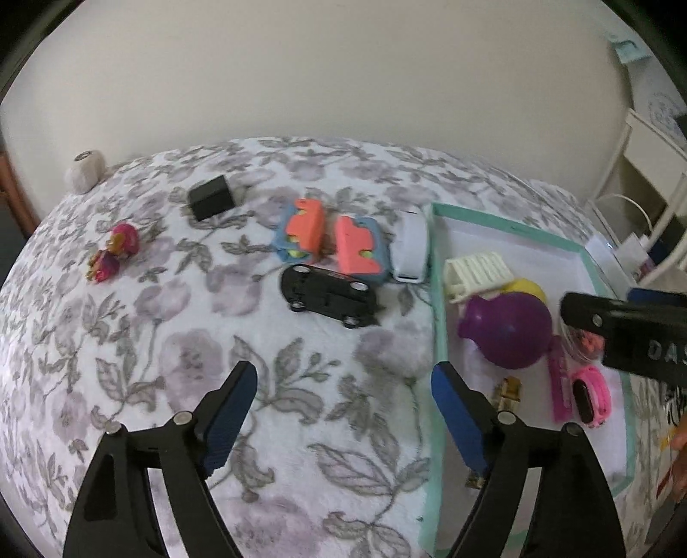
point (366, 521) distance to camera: 5 inches
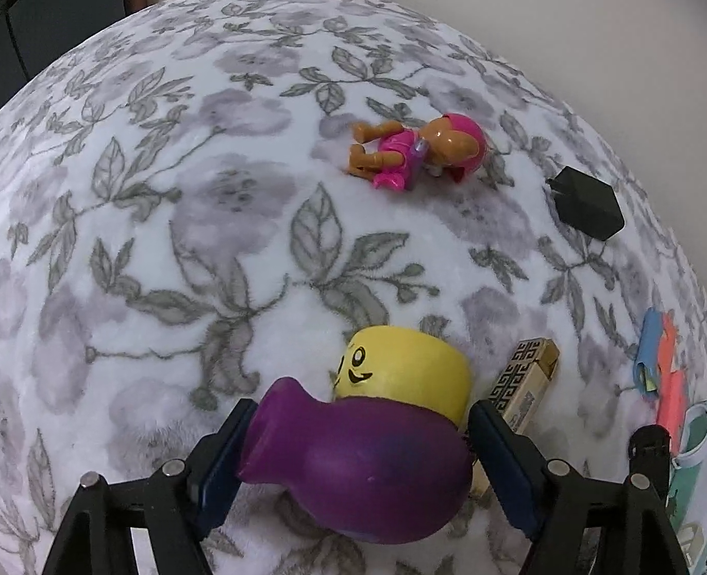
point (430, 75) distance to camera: 9 inches
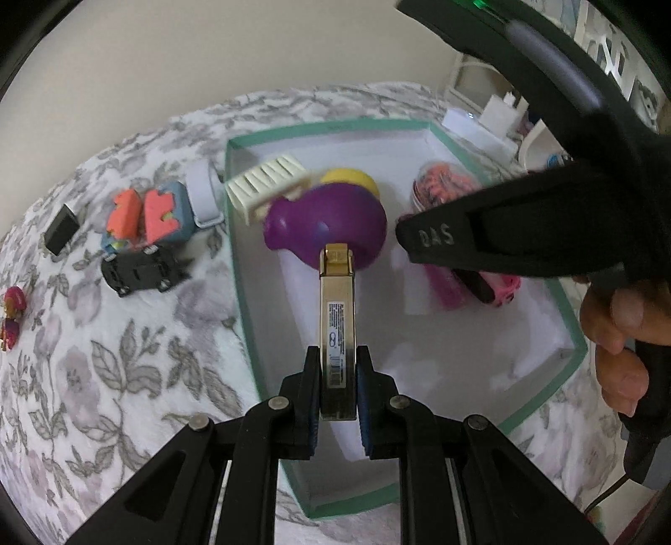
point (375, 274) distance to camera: 7 inches
